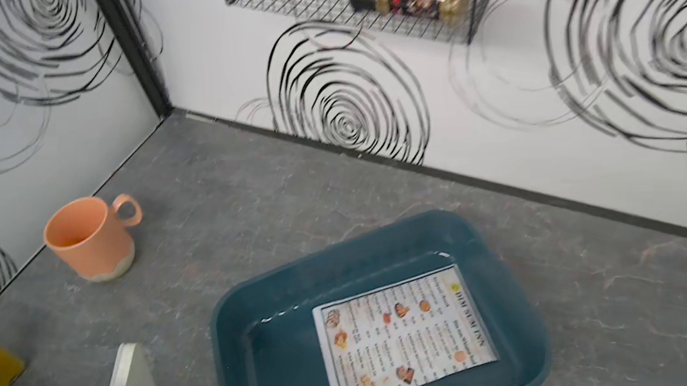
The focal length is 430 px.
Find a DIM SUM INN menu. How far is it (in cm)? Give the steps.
Location: (401, 336)
Opposite edges: (324, 361), (476, 310)
Size in pixels = sqrt((476 - 324)^2 + (361 - 310)^2) = 160 px
Actual size ≈ 20.4 cm
Distance from the camera = focal length * actual size / size in pixels = 430 * 20.4 / 160 = 54.8 cm
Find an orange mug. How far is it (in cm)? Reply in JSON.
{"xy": [90, 240], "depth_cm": 58.9}
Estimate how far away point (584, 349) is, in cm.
52.5
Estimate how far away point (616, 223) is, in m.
0.622
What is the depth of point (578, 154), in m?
0.625
